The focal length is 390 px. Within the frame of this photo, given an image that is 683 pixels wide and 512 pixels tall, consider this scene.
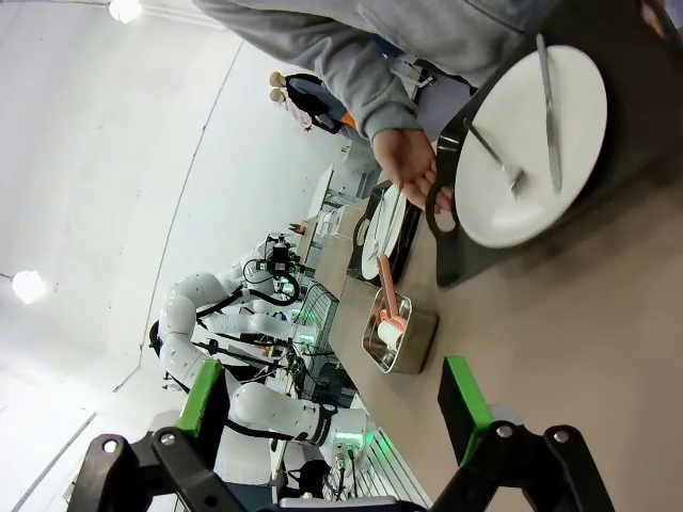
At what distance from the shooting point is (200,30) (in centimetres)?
390.4

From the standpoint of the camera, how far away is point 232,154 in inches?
170.93

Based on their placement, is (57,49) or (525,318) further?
(57,49)

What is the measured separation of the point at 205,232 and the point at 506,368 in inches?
174.43

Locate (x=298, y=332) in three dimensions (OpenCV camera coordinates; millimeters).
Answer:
(-253, 392, 2164)

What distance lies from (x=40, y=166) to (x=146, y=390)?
3.030 meters

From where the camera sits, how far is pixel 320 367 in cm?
216.8

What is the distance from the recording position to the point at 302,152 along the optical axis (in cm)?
460.6

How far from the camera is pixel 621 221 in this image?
30.2 cm

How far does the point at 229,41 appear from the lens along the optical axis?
4062mm

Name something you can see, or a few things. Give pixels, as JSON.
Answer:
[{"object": "lifted plate", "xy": [528, 138]}]

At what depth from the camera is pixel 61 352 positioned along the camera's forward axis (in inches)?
151.68

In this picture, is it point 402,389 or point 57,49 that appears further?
point 57,49

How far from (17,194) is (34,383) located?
222.4 cm

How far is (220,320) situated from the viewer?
2.043 m

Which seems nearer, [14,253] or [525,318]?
[525,318]

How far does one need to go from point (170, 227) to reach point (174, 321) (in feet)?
11.833

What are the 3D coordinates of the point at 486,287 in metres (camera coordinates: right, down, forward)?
(0.195, 0.033, 0.504)
